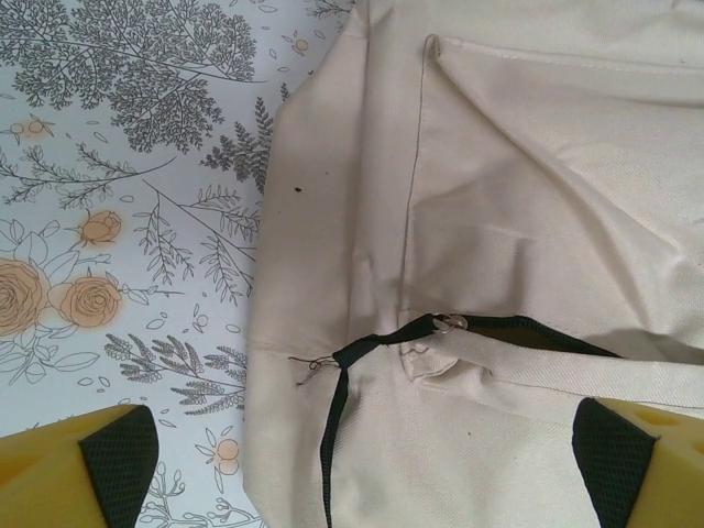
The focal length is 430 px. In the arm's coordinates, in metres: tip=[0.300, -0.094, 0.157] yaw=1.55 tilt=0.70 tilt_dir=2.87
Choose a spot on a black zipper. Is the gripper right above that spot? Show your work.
Black zipper: pixel (331, 441)
Spot straight below the gripper: (314, 391)
Offset right in the picture ≈ 0.007 m
Offset up in the picture ≈ -0.022 m
Picture right, in the arm's axes = (cos(yaw), sin(yaw)) = (cos(1.55), sin(1.55)) = (0.021, 1.000)
Picture up, in the arm's axes = (-sin(yaw), cos(yaw)) = (-1.000, 0.021)
Move = offset right · picture right + offset up · picture up = 0.007 · (0.021, 1.000) + (-0.022) · (-1.000, 0.021) = (0.022, 0.007) m
Target = tip + move = (0.300, -0.094) + (0.022, 0.007) = (0.322, -0.087) m
Length of the move = √(0.022² + 0.007²) = 0.023 m
Lined up (within 0.02 m)? 0.023 ≥ 0.02, so no
